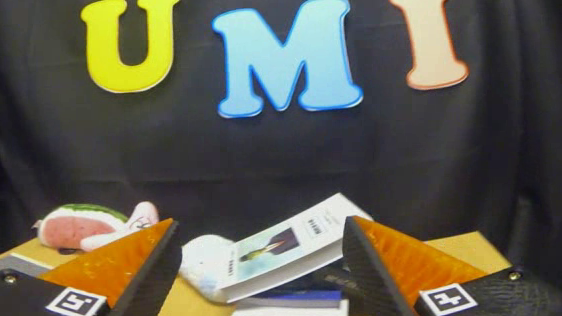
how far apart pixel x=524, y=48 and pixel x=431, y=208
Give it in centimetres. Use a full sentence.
Measured point to point, pixel x=524, y=48 and pixel x=431, y=208 are 54.8 centimetres apart.
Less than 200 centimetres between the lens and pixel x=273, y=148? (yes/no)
yes
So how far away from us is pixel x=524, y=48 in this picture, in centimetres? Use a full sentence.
In camera coordinates, pixel x=524, y=48 has a depth of 64.7 centimetres.
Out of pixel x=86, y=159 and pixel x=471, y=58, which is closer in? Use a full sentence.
Between pixel x=86, y=159 and pixel x=471, y=58, the one closer to the camera is pixel x=471, y=58.
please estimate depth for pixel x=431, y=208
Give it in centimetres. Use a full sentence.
The depth of pixel x=431, y=208 is 81.6 centimetres.
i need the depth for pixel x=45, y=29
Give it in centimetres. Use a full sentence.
The depth of pixel x=45, y=29 is 81.2 centimetres.
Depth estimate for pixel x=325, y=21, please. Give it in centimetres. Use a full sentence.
Pixel x=325, y=21 is at a depth of 73.5 centimetres.
